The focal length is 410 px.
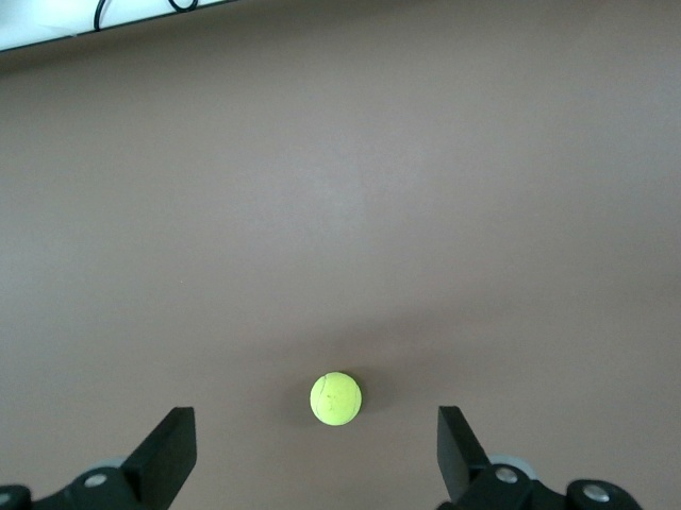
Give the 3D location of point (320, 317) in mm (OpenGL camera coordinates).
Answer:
(-31, -78, -561)

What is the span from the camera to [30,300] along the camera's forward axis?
57.3 centimetres

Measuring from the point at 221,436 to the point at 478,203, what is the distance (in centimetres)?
47.5

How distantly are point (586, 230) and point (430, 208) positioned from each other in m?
0.210

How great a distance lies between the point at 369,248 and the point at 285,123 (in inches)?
7.93

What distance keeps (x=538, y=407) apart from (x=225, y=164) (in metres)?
0.538

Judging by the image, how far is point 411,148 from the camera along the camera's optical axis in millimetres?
548

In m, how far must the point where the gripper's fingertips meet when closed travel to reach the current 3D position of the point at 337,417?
0.365

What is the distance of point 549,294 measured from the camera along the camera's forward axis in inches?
21.65

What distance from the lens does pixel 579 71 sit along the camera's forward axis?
537 millimetres

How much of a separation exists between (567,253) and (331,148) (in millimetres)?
345

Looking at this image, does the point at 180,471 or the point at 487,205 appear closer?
the point at 180,471

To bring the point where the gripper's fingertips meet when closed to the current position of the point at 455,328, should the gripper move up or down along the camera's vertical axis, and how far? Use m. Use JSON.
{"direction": "down", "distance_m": 0.031}

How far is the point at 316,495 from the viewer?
1.873ft

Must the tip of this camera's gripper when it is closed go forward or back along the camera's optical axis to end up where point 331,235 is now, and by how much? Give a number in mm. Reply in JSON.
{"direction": "forward", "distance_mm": 392}

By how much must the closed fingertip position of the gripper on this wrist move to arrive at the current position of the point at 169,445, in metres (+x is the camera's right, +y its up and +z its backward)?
(-0.044, 0.004, 0.036)

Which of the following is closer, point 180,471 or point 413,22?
point 180,471

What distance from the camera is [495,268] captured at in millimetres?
551

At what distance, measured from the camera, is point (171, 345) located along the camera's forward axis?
0.569 meters

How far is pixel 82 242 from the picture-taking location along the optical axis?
567 millimetres

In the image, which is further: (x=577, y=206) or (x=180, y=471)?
(x=577, y=206)

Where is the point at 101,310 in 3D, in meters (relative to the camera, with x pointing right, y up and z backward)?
(-0.337, -0.071, -0.570)

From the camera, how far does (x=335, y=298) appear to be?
559mm

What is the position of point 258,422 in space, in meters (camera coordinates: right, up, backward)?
(-0.119, -0.226, -0.570)

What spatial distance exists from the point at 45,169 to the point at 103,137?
9.4cm
